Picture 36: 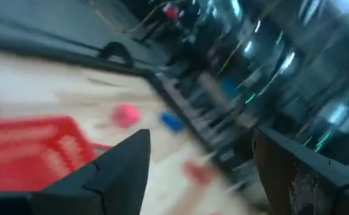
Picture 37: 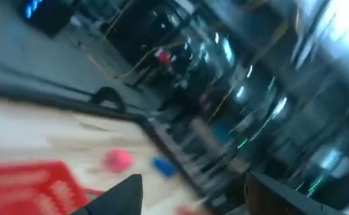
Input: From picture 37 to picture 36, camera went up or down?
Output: Down.
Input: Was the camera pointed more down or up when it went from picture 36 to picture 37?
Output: Up.
